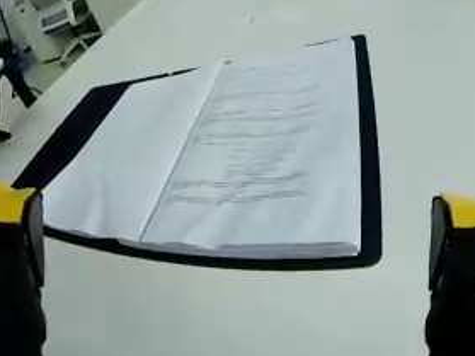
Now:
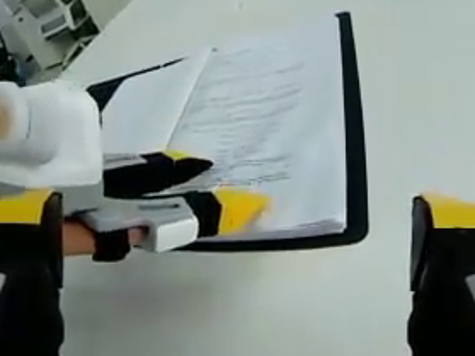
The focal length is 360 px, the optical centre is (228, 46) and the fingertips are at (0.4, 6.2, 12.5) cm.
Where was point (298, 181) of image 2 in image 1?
[313, 199]
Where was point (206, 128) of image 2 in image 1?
[219, 141]
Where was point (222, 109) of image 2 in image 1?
[235, 124]
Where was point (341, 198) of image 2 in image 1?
[355, 220]
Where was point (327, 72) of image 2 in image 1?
[343, 94]
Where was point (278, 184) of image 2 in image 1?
[292, 202]
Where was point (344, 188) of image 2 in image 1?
[359, 210]
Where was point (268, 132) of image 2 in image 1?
[282, 151]
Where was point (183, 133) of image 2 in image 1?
[194, 145]
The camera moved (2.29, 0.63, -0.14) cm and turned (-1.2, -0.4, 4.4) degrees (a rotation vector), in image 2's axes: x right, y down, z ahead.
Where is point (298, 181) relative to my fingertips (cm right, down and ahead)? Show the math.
Same point in image 1: (313, 199)
Lens distortion: too large to triangulate
Depth ≈ 25.4 cm
Right of the camera ≈ 5.2 cm
Down from the camera ≈ 10.1 cm
From the fingertips = (right, down, depth) - fingertips = (5.2, 10.1, 25.4) - (0.4, 6.2, 12.5) = (4.8, 3.9, 12.9) cm
If I closed now, would that point be between the fingertips? no
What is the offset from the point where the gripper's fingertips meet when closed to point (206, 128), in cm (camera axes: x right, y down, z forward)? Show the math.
Same point in image 1: (219, 141)
Lens distortion: small
Without the rotation = (219, 141) rotated by (1.2, 0.4, -4.4) degrees = (229, 133)
Shift in x = 229 - 206 = 23 px
Pixels from centre = 229 - 228 = 1 px
Depth = (focal length × move right - pixels from centre × move ahead) / shift = (360 × 2.29 - 1 × (-0.14)) / 23 = (824.4 - (-0.14)) / 23 = 824.54 / 23 = 35.8 cm
Right of the camera = (x - centre x) × depth / focal length = (206 - 228) × 35.8 / 360 = -2.2 cm
Down from the camera = (y - centre y) × depth / focal length = (128 - 46) × 35.8 / 360 = 8.2 cm
From the fingertips = (right, down, depth) - fingertips = (-2.2, 8.2, 35.8) - (0.4, 6.2, 12.5) = (-2.6, 2.0, 23.3) cm
If I closed now, would that point be between the fingertips? no
